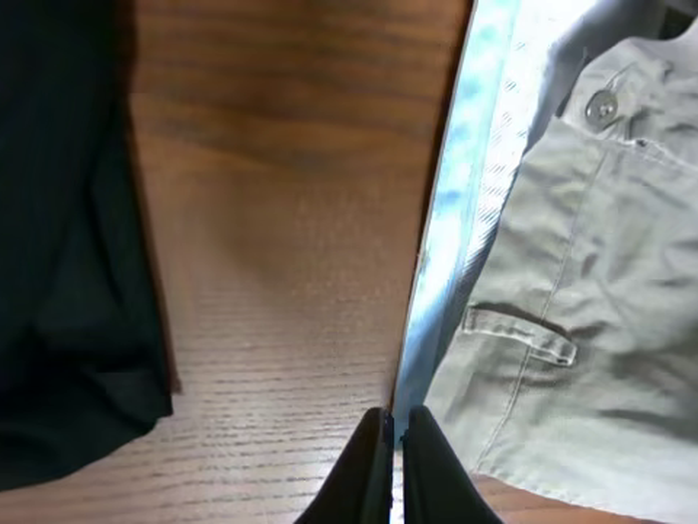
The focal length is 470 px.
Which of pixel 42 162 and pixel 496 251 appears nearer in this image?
pixel 42 162

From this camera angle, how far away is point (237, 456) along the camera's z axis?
0.680 ft

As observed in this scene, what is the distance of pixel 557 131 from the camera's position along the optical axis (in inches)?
7.78

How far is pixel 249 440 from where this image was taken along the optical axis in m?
0.207

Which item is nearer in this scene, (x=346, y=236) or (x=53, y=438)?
(x=53, y=438)

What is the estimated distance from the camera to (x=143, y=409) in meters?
0.183

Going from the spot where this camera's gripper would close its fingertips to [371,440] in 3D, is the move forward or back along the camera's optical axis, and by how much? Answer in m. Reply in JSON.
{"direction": "back", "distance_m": 0.018}

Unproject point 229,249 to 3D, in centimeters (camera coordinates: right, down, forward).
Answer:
(-5.0, -0.5, 20.3)

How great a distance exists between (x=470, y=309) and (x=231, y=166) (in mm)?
116

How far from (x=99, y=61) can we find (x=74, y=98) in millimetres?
16

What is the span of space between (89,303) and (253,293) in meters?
0.060

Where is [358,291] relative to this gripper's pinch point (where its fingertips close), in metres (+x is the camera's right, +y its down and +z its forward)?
(-0.003, -0.021, 0.115)

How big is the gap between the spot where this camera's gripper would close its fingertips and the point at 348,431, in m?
0.125

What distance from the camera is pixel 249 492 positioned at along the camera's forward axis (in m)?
0.209

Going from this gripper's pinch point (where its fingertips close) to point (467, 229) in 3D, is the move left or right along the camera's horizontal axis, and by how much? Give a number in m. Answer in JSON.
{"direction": "right", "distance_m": 0.043}

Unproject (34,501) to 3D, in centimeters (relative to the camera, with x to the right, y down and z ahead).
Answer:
(-12.5, 9.6, 19.8)

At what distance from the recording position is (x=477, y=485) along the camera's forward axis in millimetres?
220

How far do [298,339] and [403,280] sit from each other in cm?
5.3

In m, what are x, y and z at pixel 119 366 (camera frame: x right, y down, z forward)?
(-0.084, 0.038, 0.182)

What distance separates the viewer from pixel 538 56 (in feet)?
0.639

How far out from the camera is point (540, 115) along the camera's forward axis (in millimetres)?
197

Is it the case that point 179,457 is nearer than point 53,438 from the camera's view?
No

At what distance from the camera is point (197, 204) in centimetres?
20.0

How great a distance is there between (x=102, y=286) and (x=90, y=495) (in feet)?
0.298

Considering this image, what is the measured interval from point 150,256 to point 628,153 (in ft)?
0.691
